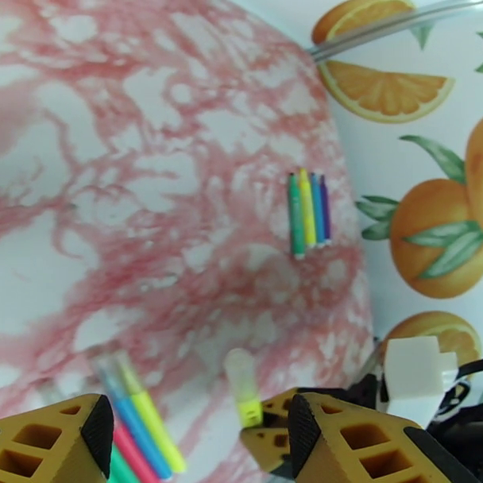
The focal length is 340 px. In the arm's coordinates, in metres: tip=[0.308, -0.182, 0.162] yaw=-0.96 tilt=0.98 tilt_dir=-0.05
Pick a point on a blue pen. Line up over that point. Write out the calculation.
Blue pen: pixel (105, 366)
Spot straight below the gripper: (45, 355)
Gap right in the picture ≈ 0.048 m
Gap up in the picture ≈ -0.008 m
Picture right, in the arm's axes = (cos(yaw), sin(yaw)) = (cos(-0.96), sin(-0.96)) = (0.574, -0.819)
Picture up, in the arm's axes = (-sin(yaw), cos(yaw)) = (0.819, 0.574)
Move = gap right × picture right + gap up × picture up = 0.048 × (0.574, -0.819) + (-0.008) × (0.819, 0.574) = (0.021, -0.044) m
Target = tip + move = (0.308, -0.182) + (0.021, -0.044) = (0.329, -0.226) m
Length of the move = √(0.021² + (-0.044)²) = 0.049 m
Lined up before the move (within 0.02 m)? 0.049 ≥ 0.02, so no
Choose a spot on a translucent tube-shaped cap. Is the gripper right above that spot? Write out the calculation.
Translucent tube-shaped cap: pixel (240, 361)
Spot straight below the gripper: (45, 355)
Gap right in the picture ≈ 0.072 m
Gap up in the picture ≈ 0.006 m
Picture right, in the arm's axes = (cos(yaw), sin(yaw)) = (cos(-0.96), sin(-0.96)) = (0.574, -0.819)
Picture up, in the arm's axes = (-sin(yaw), cos(yaw)) = (0.819, 0.574)
Move = gap right × picture right + gap up × picture up = 0.072 × (0.574, -0.819) + 0.006 × (0.819, 0.574) = (0.046, -0.056) m
Target = tip + move = (0.308, -0.182) + (0.046, -0.056) = (0.354, -0.238) m
Length of the move = √(0.046² + (-0.056)²) = 0.072 m
Lined up (within 0.02 m)? 0.072 ≥ 0.02, so no
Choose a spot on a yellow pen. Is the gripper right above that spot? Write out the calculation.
Yellow pen: pixel (303, 179)
Spot straight below the gripper: (45, 355)
Gap right in the picture ≈ 0.347 m
Gap up in the picture ≈ 0.233 m
Picture right, in the arm's axes = (cos(yaw), sin(yaw)) = (cos(-0.96), sin(-0.96)) = (0.574, -0.819)
Picture up, in the arm's axes = (-sin(yaw), cos(yaw)) = (0.819, 0.574)
Move = gap right × picture right + gap up × picture up = 0.347 × (0.574, -0.819) + 0.233 × (0.819, 0.574) = (0.390, -0.150) m
Target = tip + move = (0.308, -0.182) + (0.390, -0.150) = (0.698, -0.332) m
Length of the move = √(0.390² + (-0.150)²) = 0.418 m
Lined up (within 0.02 m)? 0.418 ≥ 0.02, so no
